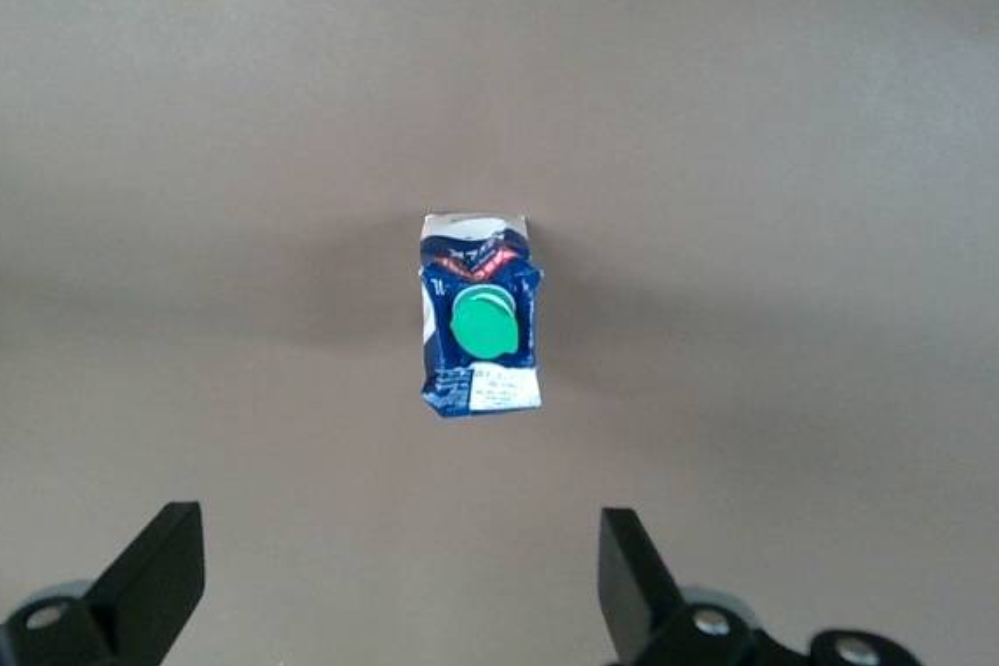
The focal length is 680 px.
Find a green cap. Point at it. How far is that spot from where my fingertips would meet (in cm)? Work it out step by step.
Where the fingertips would meet: pixel (408, 523), depth ~ 16.4 cm
Green cap: pixel (485, 323), depth ~ 31.9 cm
Forward = object depth - fingertip depth = 31.9 - 16.4 = 15.5 cm
Right of the fingertips ~ 2.6 cm
Down from the fingertips ~ -3.8 cm
Distance = sqrt(forward**2 + right**2 + down**2) = sqrt(15.5**2 + 2.6**2 + (-3.8)**2) = 16.2 cm
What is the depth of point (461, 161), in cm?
49.8
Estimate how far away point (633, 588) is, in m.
0.119
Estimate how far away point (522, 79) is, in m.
0.483
